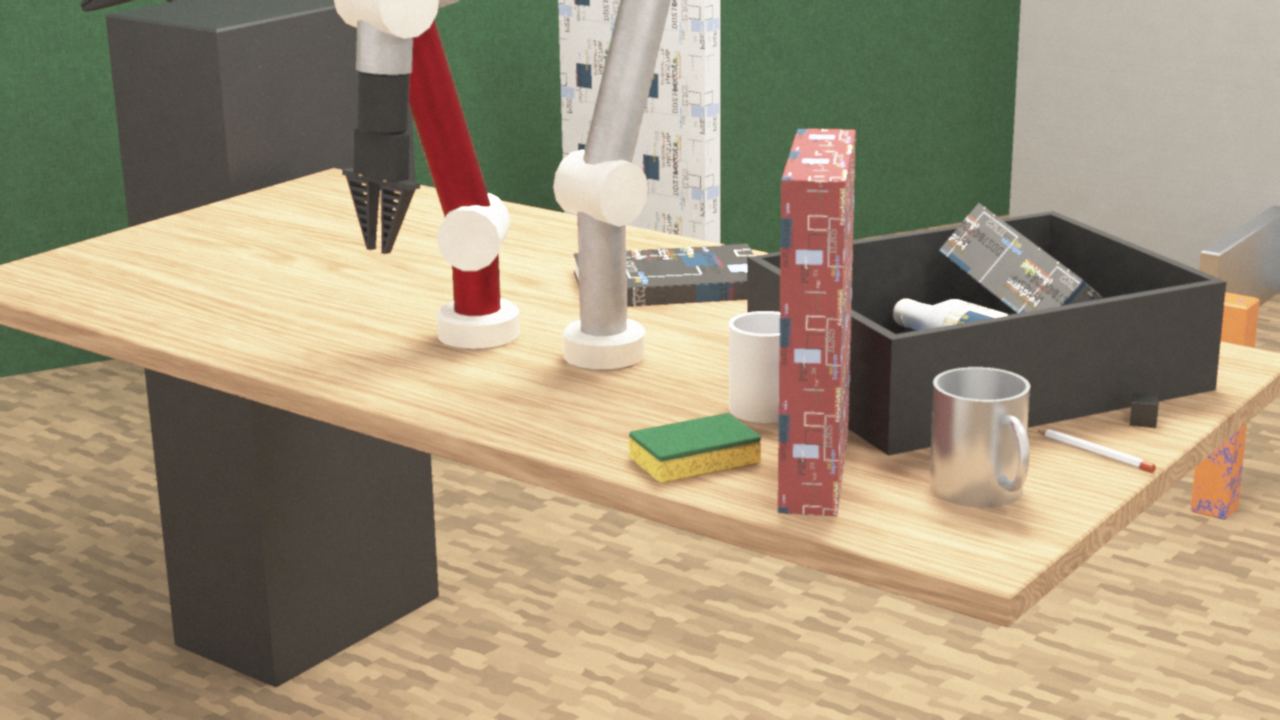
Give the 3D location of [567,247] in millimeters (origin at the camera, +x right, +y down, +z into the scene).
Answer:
(-96, -149, 2537)

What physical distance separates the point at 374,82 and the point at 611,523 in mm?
2019

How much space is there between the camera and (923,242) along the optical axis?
2.16 metres

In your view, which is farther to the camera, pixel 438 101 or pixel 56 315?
pixel 56 315

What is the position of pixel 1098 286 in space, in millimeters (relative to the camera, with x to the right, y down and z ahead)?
(516, -83, 2157)

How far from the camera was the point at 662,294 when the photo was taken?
2302mm

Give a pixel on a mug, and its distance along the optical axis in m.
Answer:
(754, 367), 1.930 m

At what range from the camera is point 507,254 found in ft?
8.24

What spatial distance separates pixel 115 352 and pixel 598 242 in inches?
23.83

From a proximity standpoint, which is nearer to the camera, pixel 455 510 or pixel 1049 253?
pixel 1049 253

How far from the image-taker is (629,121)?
2037mm

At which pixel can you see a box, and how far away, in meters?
(1013,265), 2.050 meters

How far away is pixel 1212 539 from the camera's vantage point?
3636 mm

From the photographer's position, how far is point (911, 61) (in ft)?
17.80

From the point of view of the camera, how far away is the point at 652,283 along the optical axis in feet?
7.57

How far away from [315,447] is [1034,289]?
4.811ft

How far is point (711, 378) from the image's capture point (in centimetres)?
207.0

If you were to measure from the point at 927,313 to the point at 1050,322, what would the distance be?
0.20 m

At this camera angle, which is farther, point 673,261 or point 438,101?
point 673,261
